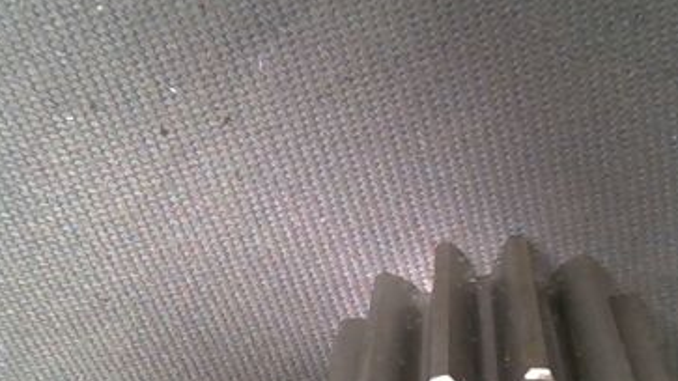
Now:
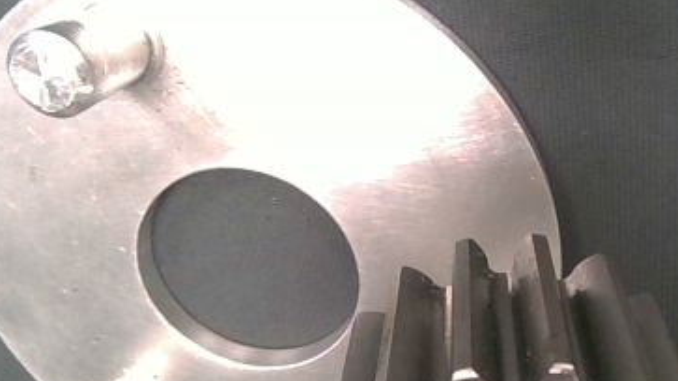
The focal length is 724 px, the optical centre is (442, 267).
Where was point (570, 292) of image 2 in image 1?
on the gripper
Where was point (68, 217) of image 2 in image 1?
out of view
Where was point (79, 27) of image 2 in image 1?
out of view
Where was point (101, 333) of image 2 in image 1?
out of view
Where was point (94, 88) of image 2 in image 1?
out of view
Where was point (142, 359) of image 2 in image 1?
out of view
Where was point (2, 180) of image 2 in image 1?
out of view
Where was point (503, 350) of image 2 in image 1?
on the gripper
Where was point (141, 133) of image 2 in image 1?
out of view
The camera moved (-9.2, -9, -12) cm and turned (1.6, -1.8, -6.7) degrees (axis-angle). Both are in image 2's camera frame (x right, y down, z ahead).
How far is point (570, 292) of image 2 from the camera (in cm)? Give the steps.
In image 1: it moves with the camera, so can't triangulate
Depth by eye ≈ 8.2 cm
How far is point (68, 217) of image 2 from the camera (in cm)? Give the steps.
In image 1: out of view, so can't triangulate
Depth by eye ≈ 15.0 cm
